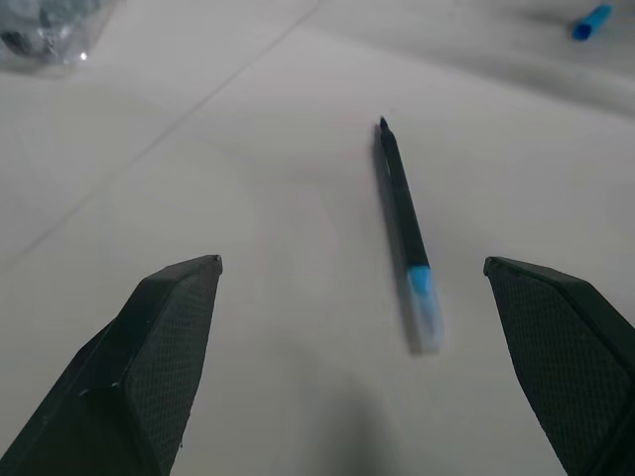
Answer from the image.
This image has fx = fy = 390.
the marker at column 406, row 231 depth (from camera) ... 0.18 m.
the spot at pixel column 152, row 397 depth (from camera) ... 0.06 m.
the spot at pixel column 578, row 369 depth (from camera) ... 0.07 m.
